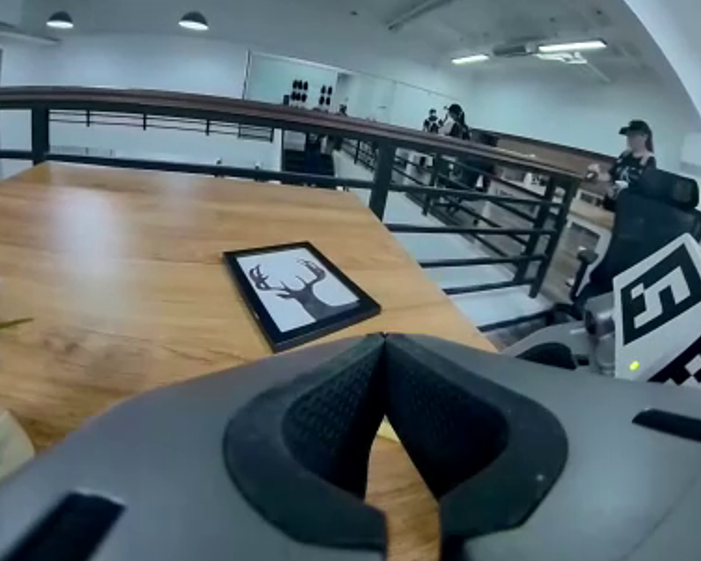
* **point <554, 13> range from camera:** 2.28m
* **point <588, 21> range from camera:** 2.09m
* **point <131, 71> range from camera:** 3.62m
